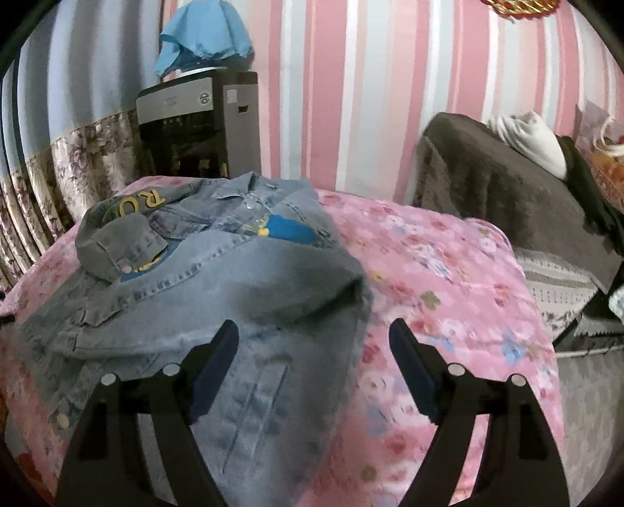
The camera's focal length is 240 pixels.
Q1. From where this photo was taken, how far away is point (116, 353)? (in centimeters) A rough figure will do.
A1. 16 centimeters

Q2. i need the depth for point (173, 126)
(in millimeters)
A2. 584 millimeters

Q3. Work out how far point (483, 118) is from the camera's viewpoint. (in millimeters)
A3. 605 millimeters

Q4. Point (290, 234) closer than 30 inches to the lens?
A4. yes

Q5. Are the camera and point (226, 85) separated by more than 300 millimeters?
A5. yes

